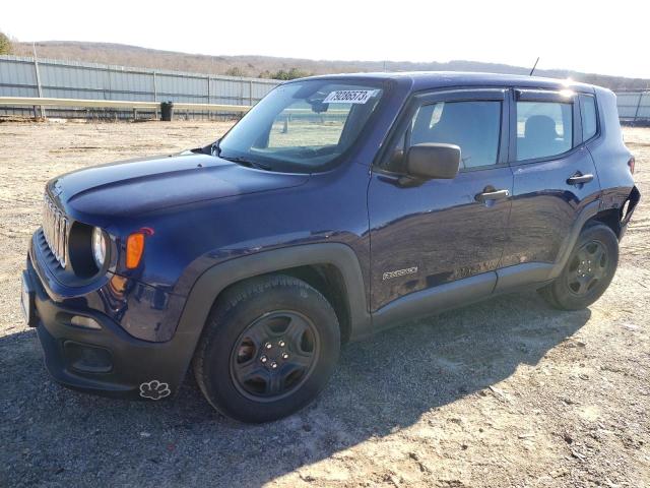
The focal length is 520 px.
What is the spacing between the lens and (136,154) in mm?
12133

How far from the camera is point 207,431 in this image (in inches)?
108

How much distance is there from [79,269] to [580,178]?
11.5ft

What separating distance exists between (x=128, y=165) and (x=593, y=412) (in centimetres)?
322

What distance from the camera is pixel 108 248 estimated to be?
2.36m

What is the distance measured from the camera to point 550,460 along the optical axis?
263 centimetres

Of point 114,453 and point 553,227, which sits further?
point 553,227

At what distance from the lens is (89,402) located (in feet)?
9.62

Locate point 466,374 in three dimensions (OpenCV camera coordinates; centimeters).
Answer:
(93, 86, 341)

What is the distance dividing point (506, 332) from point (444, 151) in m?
1.83

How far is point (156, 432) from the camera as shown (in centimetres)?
272

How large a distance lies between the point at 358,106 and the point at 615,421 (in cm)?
237

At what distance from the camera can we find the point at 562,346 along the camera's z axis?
385 cm

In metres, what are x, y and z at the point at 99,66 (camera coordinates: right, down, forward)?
(-11.14, -8.74, 25.61)

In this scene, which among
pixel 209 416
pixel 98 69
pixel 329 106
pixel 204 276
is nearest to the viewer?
pixel 204 276

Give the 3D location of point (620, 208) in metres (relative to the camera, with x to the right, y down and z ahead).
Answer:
(2.52, -0.30, 4.44)

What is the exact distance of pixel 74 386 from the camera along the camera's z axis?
2434 mm

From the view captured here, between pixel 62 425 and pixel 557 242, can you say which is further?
pixel 557 242

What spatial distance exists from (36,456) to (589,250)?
419cm

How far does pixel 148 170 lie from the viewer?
3.10 m

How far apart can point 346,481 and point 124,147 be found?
12.6 metres

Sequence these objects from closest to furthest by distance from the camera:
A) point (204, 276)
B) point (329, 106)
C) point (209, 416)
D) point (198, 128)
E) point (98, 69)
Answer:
point (204, 276)
point (209, 416)
point (329, 106)
point (198, 128)
point (98, 69)

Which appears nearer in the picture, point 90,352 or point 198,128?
point 90,352
